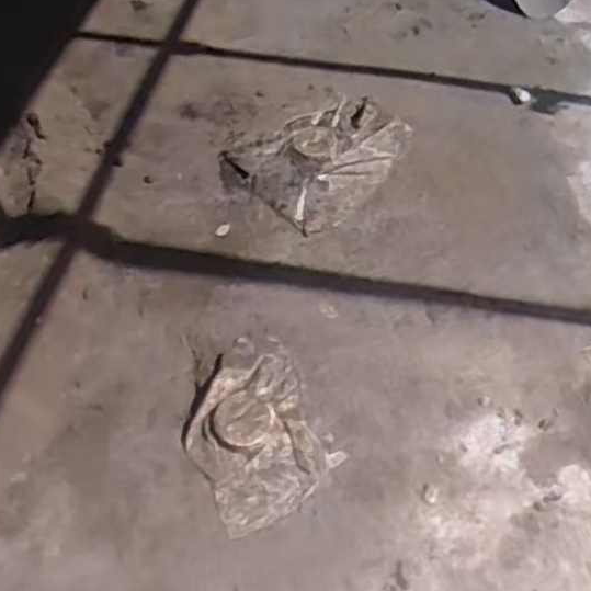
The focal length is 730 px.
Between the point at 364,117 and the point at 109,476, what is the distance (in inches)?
43.57

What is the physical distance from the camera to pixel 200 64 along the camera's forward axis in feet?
7.088

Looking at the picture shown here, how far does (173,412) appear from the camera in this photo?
150.3cm

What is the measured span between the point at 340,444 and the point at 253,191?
0.711 m

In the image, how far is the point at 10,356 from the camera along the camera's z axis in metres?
1.501

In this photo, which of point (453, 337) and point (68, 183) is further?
point (68, 183)

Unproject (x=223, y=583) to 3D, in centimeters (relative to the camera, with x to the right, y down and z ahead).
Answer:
(-12.0, 48.4, 129.0)

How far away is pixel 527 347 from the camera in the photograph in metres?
1.514

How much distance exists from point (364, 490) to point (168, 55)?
1.479 m

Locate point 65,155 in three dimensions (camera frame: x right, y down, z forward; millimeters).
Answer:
(-606, -373, 1954)

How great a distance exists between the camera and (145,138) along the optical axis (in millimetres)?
1992

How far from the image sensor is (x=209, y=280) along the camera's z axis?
1702 mm

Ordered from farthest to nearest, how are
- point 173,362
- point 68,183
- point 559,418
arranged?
point 68,183 → point 173,362 → point 559,418

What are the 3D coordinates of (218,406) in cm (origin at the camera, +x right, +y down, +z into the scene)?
(-14.6, 21.1, 144.7)

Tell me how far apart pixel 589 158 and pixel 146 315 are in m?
1.171

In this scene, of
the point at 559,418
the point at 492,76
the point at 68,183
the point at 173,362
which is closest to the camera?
the point at 559,418

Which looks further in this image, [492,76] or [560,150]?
[492,76]

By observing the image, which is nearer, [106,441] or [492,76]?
[106,441]

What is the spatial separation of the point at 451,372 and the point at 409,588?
1.410ft

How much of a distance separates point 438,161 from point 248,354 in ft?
2.403

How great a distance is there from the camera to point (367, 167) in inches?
72.93

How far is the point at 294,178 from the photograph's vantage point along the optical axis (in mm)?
1859

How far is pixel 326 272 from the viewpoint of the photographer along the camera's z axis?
1681mm
